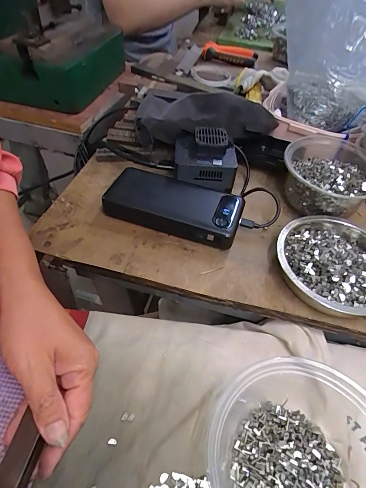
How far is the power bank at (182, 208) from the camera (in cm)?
37.8
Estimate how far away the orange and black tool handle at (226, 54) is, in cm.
73.1
